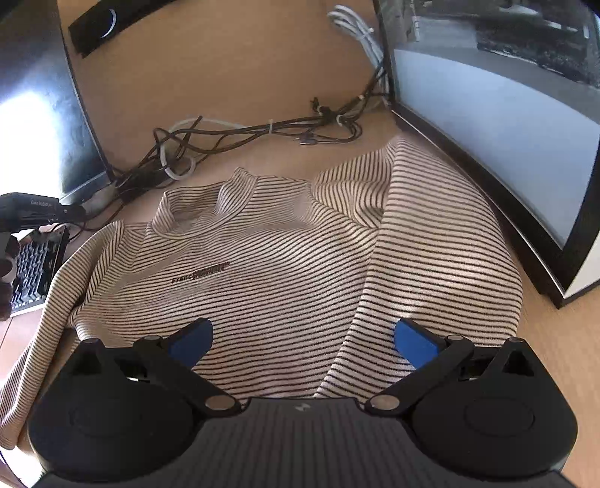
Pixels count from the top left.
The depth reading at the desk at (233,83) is 395 millimeters.
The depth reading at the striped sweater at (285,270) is 207 millimeters.
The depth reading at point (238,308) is 194 millimeters.
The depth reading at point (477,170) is 211 millimeters.
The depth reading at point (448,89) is 216 millimeters.
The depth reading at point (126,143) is 436 millimeters.
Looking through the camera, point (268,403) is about 56 millimeters away.
